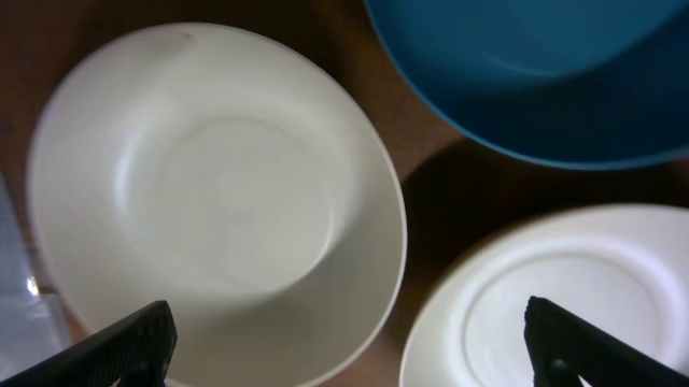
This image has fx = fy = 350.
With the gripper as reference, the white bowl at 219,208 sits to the left.
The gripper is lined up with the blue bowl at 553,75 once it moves 11 cm right and 5 cm up.
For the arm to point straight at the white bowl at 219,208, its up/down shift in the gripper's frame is 3 cm down.
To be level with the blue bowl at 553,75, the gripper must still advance 12 cm.
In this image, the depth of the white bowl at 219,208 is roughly 22 cm.
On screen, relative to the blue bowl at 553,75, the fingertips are lower.
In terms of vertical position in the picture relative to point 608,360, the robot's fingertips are further up.
